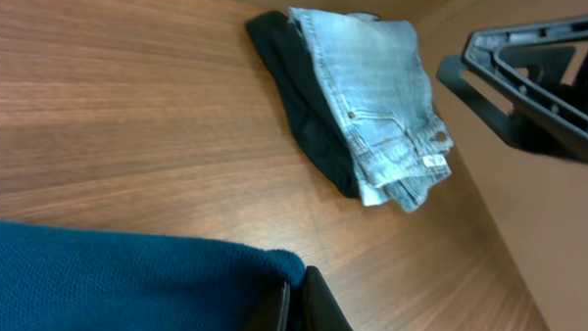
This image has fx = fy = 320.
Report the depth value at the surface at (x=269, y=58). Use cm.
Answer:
42 centimeters
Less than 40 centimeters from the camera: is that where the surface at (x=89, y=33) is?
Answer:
Yes
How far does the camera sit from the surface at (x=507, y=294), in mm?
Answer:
579 millimeters
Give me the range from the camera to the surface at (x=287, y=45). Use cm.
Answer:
40 centimeters
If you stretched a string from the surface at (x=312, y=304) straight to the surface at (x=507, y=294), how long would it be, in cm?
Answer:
68 centimeters
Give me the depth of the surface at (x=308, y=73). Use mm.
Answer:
399 millimeters
